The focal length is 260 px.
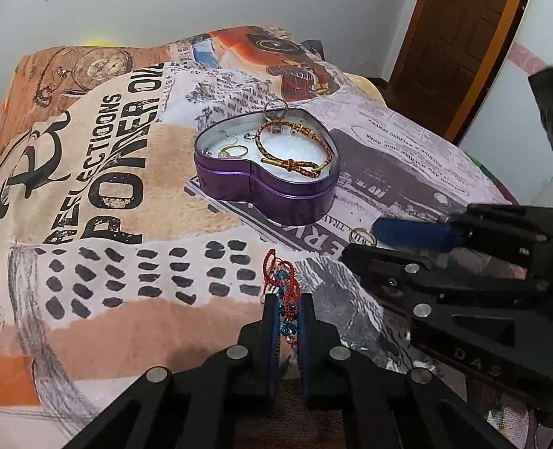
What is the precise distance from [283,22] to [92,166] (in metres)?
1.489

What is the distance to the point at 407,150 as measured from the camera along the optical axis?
22.9 centimetres

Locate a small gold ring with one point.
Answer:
[235, 150]

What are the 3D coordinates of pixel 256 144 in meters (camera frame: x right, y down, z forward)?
(-0.014, -0.054, 0.173)

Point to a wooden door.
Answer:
(456, 38)

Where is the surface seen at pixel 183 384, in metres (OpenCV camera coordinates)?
(-0.028, 0.046, 0.063)

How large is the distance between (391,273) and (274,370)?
6.9 cm

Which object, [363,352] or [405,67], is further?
[405,67]

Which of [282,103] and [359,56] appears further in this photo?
[359,56]

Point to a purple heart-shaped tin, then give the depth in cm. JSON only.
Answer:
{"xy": [273, 194], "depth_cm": 15.0}

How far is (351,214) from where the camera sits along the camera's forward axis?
0.171 meters

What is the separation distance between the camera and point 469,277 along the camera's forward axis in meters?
0.082

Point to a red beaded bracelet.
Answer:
(283, 275)

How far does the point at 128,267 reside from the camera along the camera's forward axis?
0.411 feet

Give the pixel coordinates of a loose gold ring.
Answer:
(359,231)

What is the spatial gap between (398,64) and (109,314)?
2.271 m

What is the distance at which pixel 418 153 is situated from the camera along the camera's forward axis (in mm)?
230

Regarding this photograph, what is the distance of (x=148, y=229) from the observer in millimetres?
149

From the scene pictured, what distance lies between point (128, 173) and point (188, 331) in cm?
12.1

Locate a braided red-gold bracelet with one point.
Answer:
[290,162]

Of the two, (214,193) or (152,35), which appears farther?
(152,35)

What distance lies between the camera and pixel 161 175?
17.7 cm

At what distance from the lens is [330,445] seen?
0.074 m
